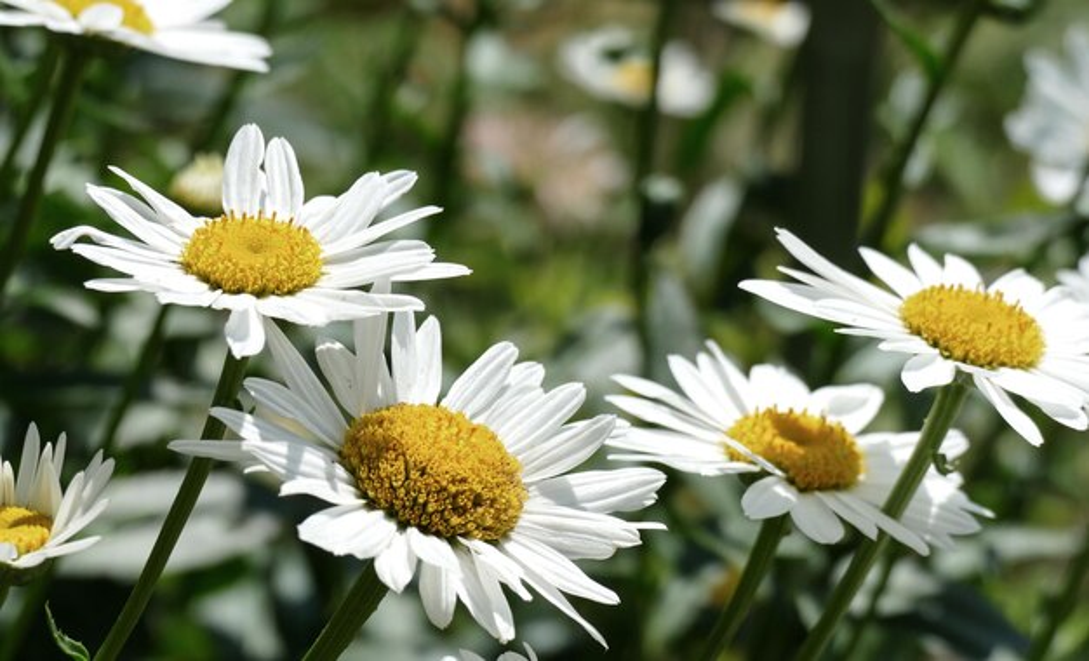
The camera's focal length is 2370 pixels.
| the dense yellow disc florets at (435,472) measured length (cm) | 2.8 |
